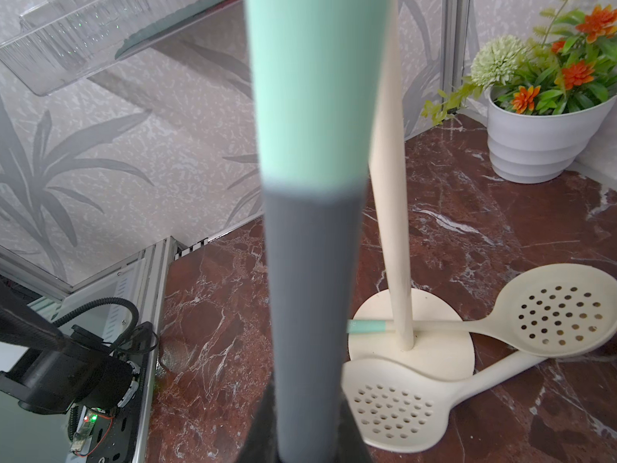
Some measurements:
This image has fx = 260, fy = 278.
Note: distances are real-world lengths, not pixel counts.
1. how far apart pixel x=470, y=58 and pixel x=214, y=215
about 63.0 cm
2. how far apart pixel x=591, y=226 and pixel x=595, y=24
about 21.0 cm
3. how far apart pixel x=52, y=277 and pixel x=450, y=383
about 82.3 cm
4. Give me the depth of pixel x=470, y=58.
about 52.4 cm
